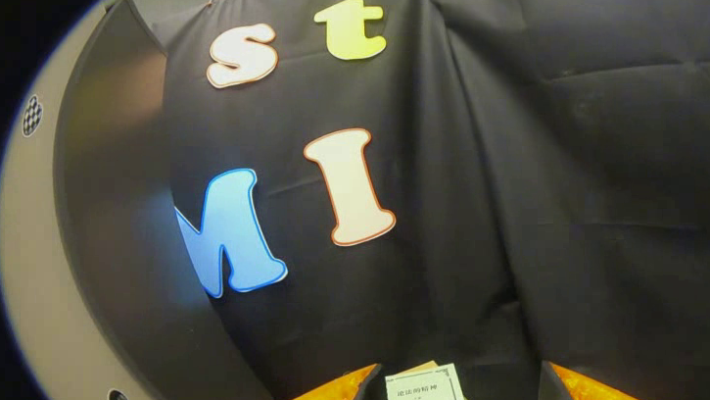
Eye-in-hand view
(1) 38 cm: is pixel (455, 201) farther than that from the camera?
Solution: yes
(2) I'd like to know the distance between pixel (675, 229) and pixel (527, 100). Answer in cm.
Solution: 45.1
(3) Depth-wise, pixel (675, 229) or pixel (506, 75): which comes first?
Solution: pixel (675, 229)
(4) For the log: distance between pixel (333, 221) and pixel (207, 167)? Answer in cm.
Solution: 35.7
